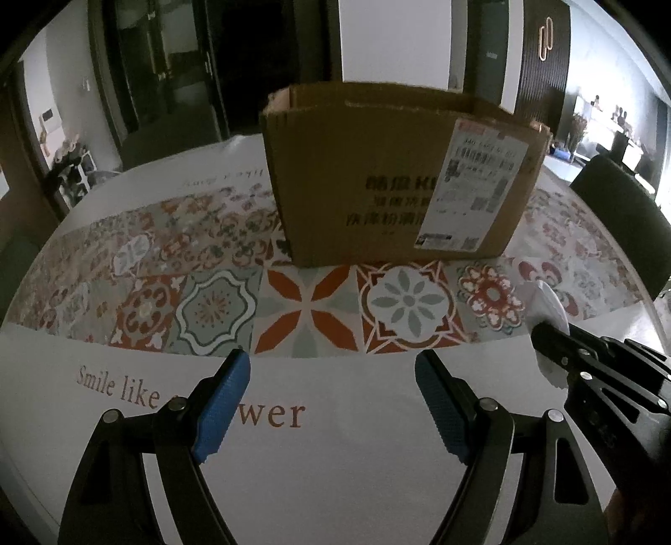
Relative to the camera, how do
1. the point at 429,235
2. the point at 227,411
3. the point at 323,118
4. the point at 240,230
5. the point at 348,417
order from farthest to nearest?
the point at 240,230, the point at 429,235, the point at 348,417, the point at 323,118, the point at 227,411

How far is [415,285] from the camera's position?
23.5 cm

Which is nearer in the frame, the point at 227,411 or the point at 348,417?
the point at 227,411

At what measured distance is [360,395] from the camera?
17.4 centimetres

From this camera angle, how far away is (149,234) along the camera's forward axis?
1.053ft

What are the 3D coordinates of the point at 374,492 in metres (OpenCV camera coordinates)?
(0.027, 0.137, 0.128)

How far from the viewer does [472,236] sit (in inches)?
8.72

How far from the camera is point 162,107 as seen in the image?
3.635 ft

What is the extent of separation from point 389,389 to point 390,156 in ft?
0.546

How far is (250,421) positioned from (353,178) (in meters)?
0.193

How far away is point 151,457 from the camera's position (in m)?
0.135

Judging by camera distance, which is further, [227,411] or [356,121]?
[356,121]

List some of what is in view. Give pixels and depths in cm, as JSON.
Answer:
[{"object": "cardboard box", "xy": [390, 176], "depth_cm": 17.4}]

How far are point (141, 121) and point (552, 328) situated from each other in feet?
6.966

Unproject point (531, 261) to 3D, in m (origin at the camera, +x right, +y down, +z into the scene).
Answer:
(0.244, -0.030, 0.248)

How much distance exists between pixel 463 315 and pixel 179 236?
35.6 centimetres

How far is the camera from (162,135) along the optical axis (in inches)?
21.98

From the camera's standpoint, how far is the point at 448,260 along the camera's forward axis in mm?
251
